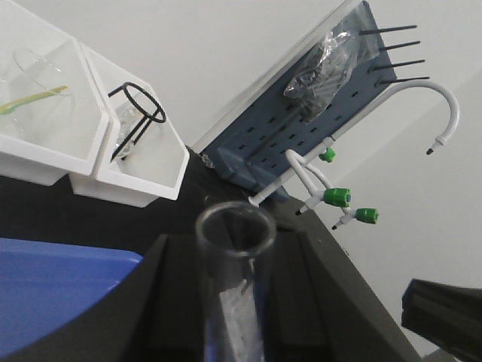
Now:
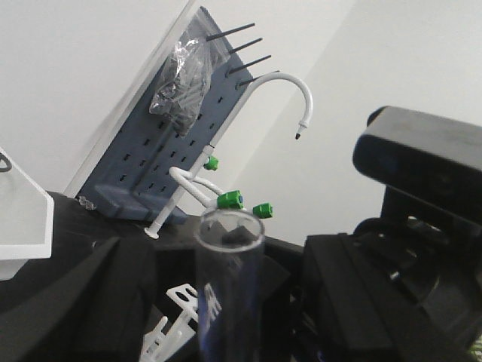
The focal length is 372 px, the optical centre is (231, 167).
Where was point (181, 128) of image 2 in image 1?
[308, 115]
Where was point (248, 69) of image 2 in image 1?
[394, 69]
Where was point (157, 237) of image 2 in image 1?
[257, 207]
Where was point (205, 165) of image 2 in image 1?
[320, 155]
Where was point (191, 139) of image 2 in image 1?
[314, 127]
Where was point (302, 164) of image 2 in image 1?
[424, 181]
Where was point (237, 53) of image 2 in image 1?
[388, 51]
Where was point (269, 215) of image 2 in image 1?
[373, 221]
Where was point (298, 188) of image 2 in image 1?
[412, 204]
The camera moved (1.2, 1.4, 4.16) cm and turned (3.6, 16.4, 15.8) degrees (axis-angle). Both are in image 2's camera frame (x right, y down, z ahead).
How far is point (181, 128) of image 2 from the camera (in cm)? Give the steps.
Match in image 1: (308, 115)
Lens distortion: small
Corrected for the turn = (308, 115) rotated by (-3.6, -16.4, -15.8) degrees = (188, 135)
Disparity in x = 188 - 181 = 7 px, too small to triangulate
Depth ≈ 95.3 cm
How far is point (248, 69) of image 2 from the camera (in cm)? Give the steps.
Match in image 1: (394, 69)
Lens distortion: small
Corrected for the turn = (394, 69) rotated by (-3.6, -16.4, -15.8) degrees = (252, 76)
Disparity in y = 76 - 69 = 7 px, too small to triangulate
Depth ≈ 119.8 cm
